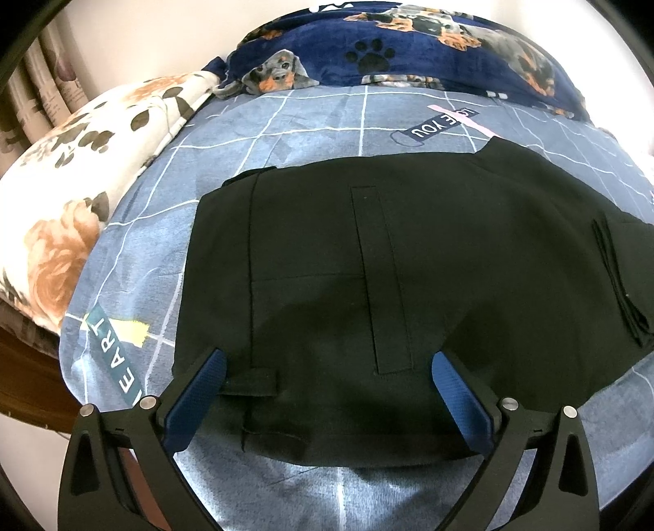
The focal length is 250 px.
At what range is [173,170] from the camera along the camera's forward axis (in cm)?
25.3

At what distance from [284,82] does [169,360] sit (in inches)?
16.98

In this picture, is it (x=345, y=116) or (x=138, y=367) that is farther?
(x=345, y=116)

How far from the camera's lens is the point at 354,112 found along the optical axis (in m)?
0.268

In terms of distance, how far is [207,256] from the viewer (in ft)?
0.475

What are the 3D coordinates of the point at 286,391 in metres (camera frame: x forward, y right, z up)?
(0.112, -0.020, -0.056)

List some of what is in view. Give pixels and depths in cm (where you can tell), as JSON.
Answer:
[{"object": "blue grid-patterned bedsheet", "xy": [286, 135], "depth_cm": 25.4}, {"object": "navy dog-print blanket", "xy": [429, 45]}, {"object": "floral pillow", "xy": [82, 163]}]

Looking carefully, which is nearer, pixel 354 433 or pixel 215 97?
pixel 354 433

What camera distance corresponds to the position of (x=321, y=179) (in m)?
0.156

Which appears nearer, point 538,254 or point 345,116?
point 538,254

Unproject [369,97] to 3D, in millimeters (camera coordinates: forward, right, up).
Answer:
(290, 60, 257)

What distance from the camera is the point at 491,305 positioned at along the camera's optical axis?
118 mm

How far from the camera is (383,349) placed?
4.55 inches

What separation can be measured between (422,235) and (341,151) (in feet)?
0.456

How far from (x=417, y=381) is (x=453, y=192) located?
0.118m

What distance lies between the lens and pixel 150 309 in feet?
0.501

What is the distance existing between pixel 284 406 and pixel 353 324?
0.053 meters

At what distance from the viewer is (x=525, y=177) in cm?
15.4
